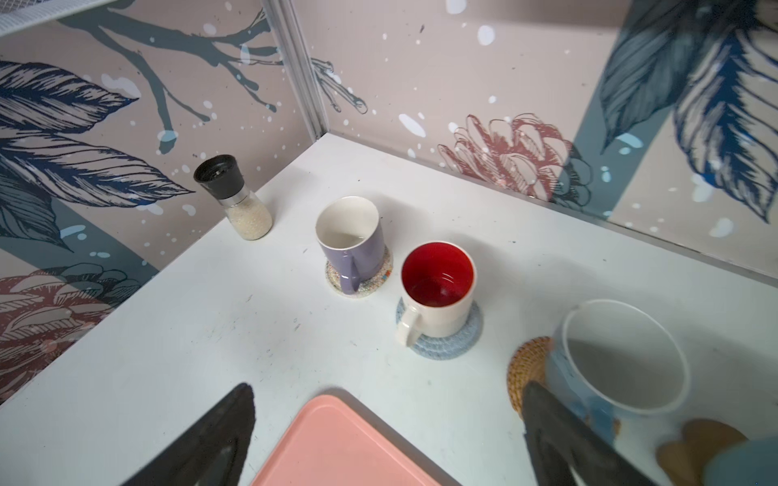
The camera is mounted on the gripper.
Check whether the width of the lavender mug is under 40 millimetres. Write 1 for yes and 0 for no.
0
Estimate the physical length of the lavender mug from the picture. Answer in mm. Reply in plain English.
The true length of the lavender mug, not its pixel size, is 113 millimetres.
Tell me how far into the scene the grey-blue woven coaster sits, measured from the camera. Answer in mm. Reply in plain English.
The estimated depth of the grey-blue woven coaster from the camera is 335 millimetres.
